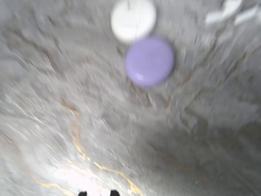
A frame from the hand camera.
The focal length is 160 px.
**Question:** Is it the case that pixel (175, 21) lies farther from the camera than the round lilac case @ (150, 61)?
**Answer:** Yes.

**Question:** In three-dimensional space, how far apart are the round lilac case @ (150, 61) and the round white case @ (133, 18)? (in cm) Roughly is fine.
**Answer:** About 5 centimeters apart.

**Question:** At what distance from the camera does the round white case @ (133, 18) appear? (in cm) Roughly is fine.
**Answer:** Roughly 18 centimeters from the viewpoint.

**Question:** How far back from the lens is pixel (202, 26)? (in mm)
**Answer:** Estimated at 194 millimeters.

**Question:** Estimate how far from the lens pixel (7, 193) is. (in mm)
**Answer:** Pixel (7, 193) sits about 175 millimeters away.

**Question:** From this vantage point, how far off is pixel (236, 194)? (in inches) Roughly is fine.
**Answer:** About 6 inches from the camera.

